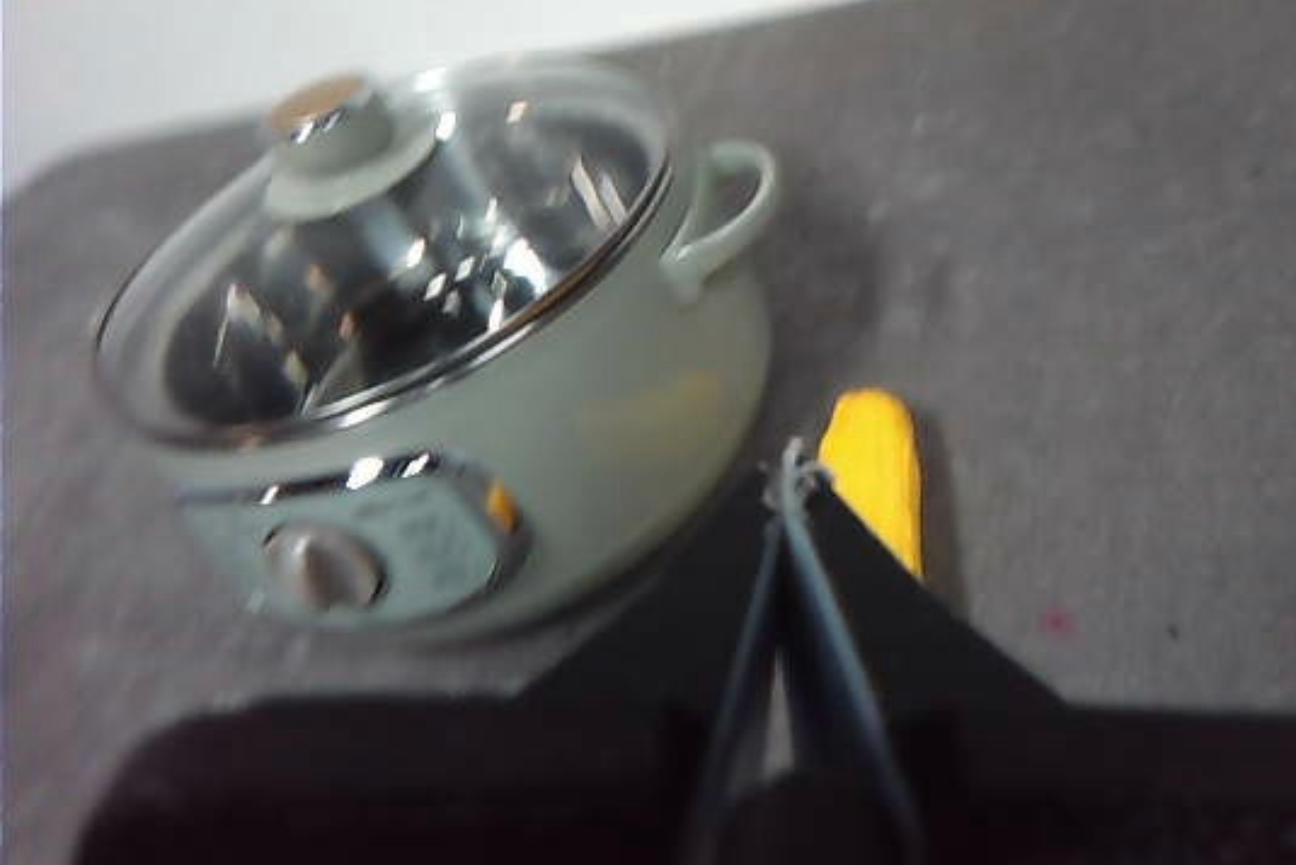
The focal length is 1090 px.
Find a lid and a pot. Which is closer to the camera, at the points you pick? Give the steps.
Lid: at (364, 308), depth ~ 51.2 cm
Pot: at (444, 362), depth ~ 34.8 cm
Comparison: 34.8 < 51.2
Answer: pot
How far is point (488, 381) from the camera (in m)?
0.35
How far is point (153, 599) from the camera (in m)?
0.51
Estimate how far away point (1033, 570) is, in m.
0.39
